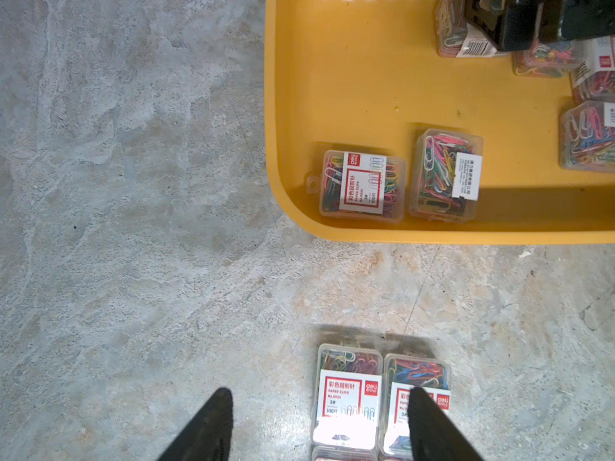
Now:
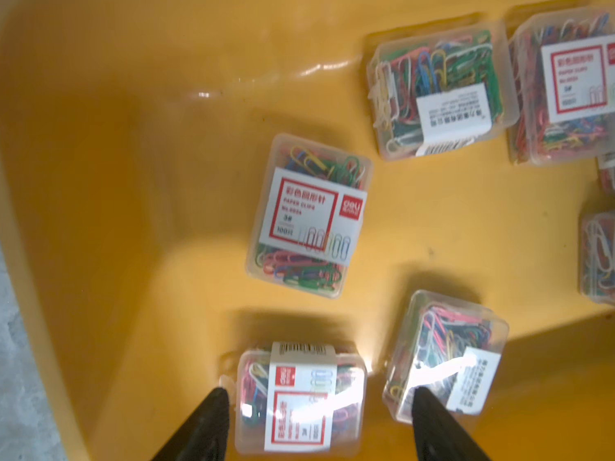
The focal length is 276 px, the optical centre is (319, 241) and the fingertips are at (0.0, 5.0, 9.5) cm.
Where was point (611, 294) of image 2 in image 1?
[580, 160]
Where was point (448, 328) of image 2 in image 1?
[444, 147]
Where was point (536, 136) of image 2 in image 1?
[529, 52]
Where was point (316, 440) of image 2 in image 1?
[374, 205]
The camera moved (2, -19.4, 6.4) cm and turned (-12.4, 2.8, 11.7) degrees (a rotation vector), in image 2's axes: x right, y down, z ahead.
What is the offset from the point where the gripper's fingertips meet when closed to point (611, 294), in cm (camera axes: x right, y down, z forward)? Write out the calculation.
Same point in image 1: (580, 160)
Lens distortion: small
Without the rotation = (580, 160) rotated by (12.4, -2.8, -11.7) degrees = (554, 39)
Shift in y = 39 - 294 = -255 px
Pixels from centre = 39 - 241 = -202 px
Depth = (focal length * move down - pixels from centre * move ahead) / shift = (276 * (-19.4) - (-202) * 6.4) / (-255) = (-5354.4 - (-1292.8)) / (-255) = -4061.6 / (-255) = 15.9 cm
Right of the camera ≈ 16.9 cm
Down from the camera ≈ 2.9 cm
From the fingertips = (right, down, depth) - fingertips = (16.9, 2.9, 15.9) - (0.0, 5.0, 9.5) = (16.9, -2.1, 6.4) cm
Between the fingers? no
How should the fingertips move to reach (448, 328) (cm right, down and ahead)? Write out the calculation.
Same point in image 1: (444, 147)
Lens distortion: small
Without the rotation = (444, 147) rotated by (12.4, -2.8, -11.7) degrees = (412, 51)
Shift in y = 51 - 328 = -277 px
Pixels from centre = 51 - 241 = -190 px
Depth = (focal length * move down - pixels from centre * move ahead) / shift = (276 * (-19.4) - (-190) * 6.4) / (-277) = (-5354.4 - (-1216)) / (-277) = -4138.4 / (-277) = 14.9 cm
Right of the camera ≈ 7.0 cm
Down from the camera ≈ 4.4 cm
From the fingertips = (right, down, depth) - fingertips = (7.0, 4.4, 14.9) - (0.0, 5.0, 9.5) = (7.0, -0.6, 5.4) cm
Between the fingers? no
